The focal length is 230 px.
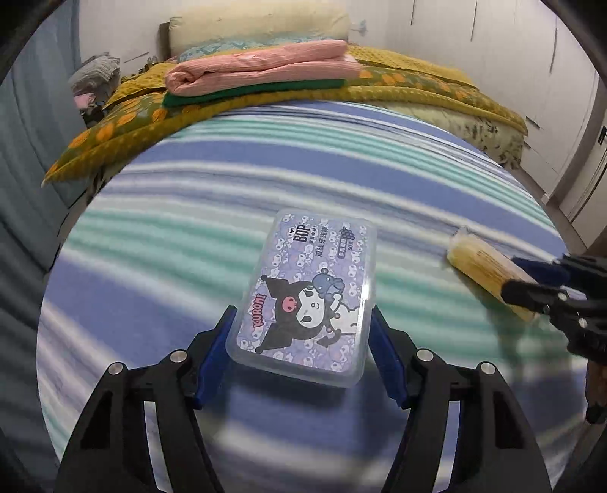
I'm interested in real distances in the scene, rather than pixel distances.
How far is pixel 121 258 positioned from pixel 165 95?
296 mm

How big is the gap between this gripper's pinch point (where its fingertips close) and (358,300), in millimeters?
43

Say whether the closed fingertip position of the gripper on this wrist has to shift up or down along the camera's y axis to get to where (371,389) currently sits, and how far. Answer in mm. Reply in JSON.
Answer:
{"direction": "down", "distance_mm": 38}

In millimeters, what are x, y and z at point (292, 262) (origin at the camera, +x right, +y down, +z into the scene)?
(-5, 4, 111)

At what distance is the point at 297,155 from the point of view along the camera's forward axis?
0.232 m

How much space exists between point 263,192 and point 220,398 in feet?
0.525

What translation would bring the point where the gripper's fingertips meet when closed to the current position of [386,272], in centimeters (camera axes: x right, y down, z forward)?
(5.7, -2.2, 2.0)

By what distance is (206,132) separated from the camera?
0.275 meters

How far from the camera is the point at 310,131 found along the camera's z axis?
0.890ft

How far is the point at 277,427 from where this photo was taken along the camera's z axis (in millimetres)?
93

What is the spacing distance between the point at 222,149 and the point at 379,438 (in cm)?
29.9

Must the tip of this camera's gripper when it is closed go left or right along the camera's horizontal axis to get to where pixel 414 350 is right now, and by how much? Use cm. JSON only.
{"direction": "right", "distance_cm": 4.3}

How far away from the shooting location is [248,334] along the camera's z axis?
0.294ft

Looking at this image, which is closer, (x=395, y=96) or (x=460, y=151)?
(x=460, y=151)

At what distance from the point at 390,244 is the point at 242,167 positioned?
6.21 inches

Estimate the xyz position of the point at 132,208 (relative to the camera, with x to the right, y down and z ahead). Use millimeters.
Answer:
(-172, -46, 185)

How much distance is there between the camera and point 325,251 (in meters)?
0.114

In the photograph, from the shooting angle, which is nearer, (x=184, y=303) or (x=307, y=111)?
(x=184, y=303)

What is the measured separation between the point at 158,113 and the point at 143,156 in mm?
90

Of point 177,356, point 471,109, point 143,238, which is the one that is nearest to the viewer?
point 177,356

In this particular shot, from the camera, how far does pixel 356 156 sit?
0.236 metres

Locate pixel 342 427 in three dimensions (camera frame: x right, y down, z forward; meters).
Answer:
(0.020, 0.089, 0.093)

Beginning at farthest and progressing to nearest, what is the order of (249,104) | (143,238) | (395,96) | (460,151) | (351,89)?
1. (395,96)
2. (351,89)
3. (249,104)
4. (460,151)
5. (143,238)

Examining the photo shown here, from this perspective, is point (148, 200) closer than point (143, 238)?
No

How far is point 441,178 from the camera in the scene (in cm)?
22.6

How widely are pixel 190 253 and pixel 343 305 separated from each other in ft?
0.384

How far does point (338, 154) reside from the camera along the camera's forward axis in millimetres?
236
